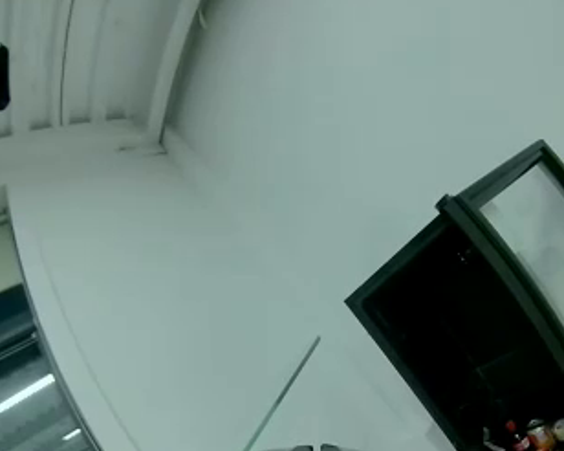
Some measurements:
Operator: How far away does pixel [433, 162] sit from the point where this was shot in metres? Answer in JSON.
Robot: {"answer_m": 0.876}
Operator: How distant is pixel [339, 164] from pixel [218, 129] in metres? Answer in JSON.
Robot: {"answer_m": 0.785}
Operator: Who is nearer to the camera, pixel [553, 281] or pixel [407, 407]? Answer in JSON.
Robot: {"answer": "pixel [553, 281]"}
